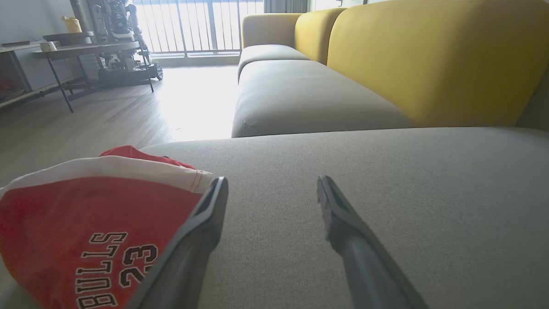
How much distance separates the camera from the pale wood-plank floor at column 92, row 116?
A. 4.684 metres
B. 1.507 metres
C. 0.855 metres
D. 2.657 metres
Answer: B
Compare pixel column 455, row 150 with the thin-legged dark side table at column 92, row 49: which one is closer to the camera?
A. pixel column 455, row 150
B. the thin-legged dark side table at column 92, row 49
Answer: A
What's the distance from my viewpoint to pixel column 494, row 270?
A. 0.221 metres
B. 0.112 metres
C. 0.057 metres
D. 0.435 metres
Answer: A
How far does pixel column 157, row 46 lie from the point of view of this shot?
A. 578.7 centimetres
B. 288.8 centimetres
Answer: B
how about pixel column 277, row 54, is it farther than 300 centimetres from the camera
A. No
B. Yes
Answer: A
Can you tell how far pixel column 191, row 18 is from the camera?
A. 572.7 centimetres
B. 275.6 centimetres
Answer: B
